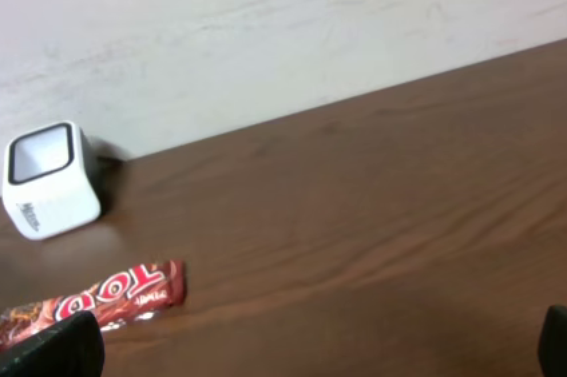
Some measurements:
The gripper tips — how far from the red wrapper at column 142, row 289?
[a] 7 inches
[b] 11 inches
[c] 4 inches
Answer:
b
